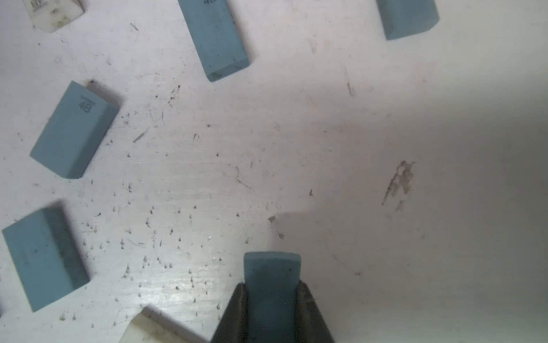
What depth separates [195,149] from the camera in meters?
0.121

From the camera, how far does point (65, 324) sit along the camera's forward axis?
116mm

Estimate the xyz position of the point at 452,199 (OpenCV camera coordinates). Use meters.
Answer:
(0.096, 0.014, 0.118)

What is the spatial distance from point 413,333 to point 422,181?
0.246ft

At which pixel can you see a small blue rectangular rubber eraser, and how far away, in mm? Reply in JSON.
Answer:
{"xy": [271, 264], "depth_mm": 89}

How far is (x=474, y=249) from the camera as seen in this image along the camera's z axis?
117 mm

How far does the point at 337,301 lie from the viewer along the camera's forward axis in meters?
0.116

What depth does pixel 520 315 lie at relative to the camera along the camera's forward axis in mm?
115

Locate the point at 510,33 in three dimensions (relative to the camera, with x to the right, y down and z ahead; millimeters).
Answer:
(133, -72, 123)

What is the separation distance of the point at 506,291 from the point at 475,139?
0.251 feet

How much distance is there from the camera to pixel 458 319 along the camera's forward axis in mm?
115

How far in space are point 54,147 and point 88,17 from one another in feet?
0.247

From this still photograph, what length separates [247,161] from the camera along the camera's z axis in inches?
4.73

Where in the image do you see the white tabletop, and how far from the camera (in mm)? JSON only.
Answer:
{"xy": [393, 114], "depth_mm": 121}

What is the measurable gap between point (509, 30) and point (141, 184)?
22.2 centimetres

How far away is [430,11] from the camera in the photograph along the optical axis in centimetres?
11.5
